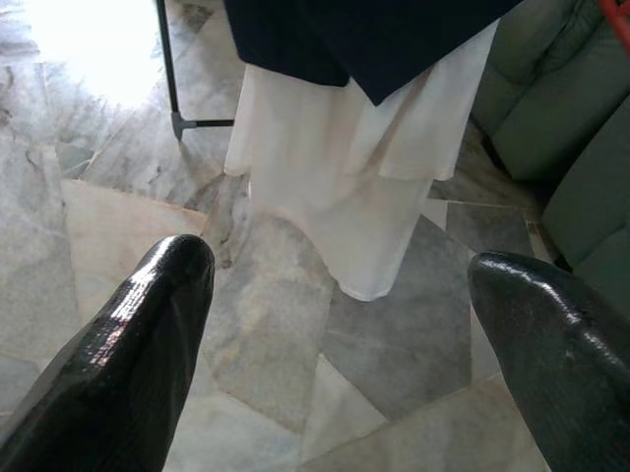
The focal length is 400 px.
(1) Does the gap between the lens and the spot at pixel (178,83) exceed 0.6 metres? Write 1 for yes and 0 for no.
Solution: 1
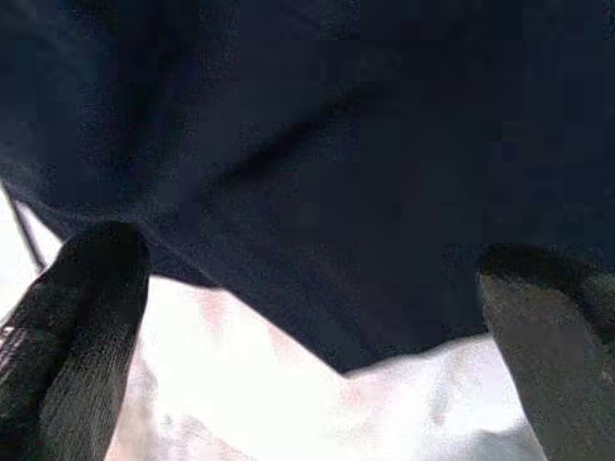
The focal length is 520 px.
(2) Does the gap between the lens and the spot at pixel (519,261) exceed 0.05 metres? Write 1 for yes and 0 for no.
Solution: 1
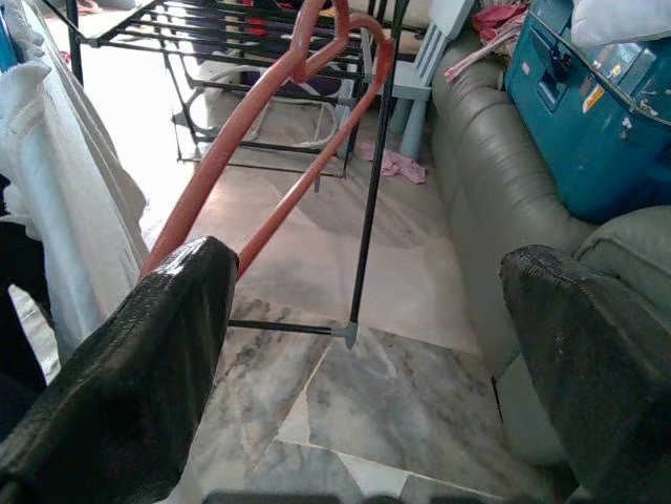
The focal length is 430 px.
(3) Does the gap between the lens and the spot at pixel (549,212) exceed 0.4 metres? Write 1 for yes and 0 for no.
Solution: 1
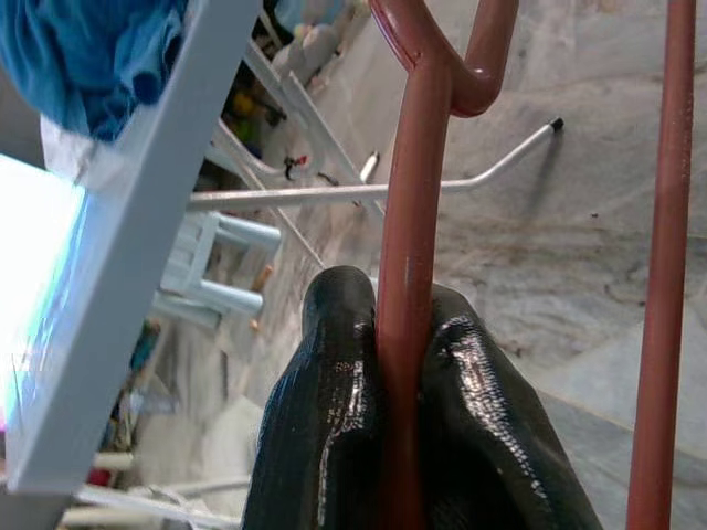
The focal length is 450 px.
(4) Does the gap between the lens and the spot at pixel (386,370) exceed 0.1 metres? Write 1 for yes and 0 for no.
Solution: 0
